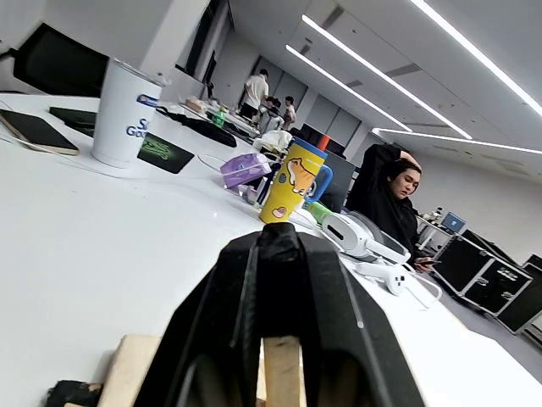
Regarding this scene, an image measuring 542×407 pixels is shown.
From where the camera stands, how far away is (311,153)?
54.4 centimetres

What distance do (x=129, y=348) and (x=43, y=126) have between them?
1.554 ft

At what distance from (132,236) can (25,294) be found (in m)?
0.13

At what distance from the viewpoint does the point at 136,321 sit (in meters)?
0.23

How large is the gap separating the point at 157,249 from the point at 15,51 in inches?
66.87

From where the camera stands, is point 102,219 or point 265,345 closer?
point 265,345

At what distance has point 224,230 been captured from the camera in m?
0.46

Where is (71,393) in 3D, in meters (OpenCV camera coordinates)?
(-0.124, 0.103, 0.153)

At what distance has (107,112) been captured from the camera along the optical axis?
43.2cm

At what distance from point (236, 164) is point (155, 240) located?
0.39m

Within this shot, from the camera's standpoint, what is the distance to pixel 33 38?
1.25 metres

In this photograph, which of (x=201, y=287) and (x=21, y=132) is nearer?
(x=201, y=287)

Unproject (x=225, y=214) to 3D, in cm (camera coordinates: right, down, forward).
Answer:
(-10.6, -1.6, 53.1)

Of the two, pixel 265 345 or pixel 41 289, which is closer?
pixel 265 345

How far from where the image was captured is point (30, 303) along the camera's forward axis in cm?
19.3

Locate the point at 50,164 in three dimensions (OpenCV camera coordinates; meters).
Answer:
(-0.327, -0.083, 0.371)

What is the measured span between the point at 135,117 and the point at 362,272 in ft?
1.86

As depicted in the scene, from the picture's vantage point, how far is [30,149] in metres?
0.38

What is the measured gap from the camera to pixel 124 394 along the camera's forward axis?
0.15m

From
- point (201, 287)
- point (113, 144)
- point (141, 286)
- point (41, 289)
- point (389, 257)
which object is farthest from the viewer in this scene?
point (389, 257)

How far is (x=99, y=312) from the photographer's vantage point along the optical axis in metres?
0.21

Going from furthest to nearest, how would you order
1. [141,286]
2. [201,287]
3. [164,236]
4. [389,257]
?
[389,257] > [164,236] > [141,286] > [201,287]

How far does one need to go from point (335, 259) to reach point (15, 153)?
481mm
